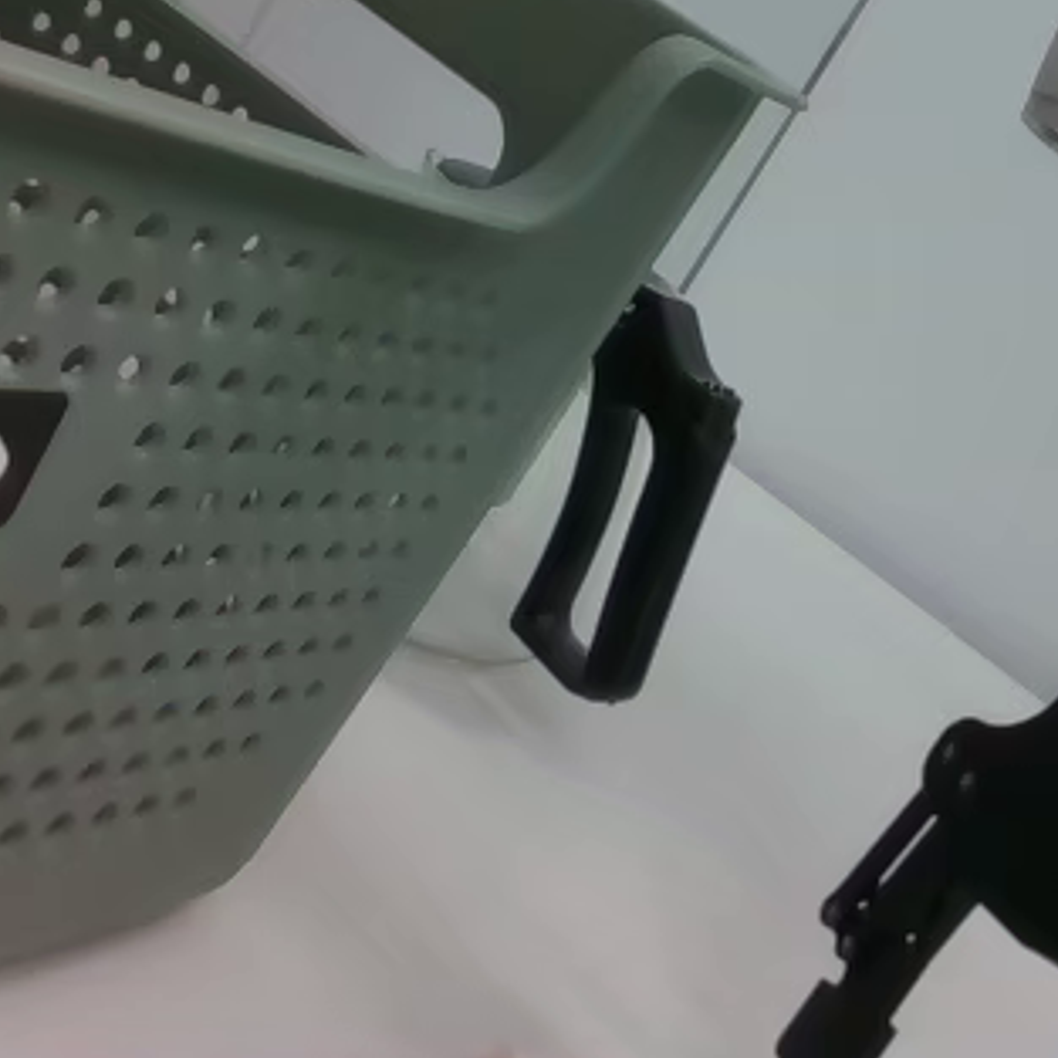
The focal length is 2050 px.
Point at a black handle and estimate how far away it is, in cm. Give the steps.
Position in the image: (650, 363)
Edge pixels: (572, 691), (692, 310)
Apparent size = sqrt((692 - 572)**2 + (691 - 310)**2) = 399 px
True size ~ 10.7 cm
Depth = focal length * true size / apparent size = 2050 * 10.7 / 399 = 55.0 cm
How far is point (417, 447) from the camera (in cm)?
34.4
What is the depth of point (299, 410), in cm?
30.9
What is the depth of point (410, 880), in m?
0.452
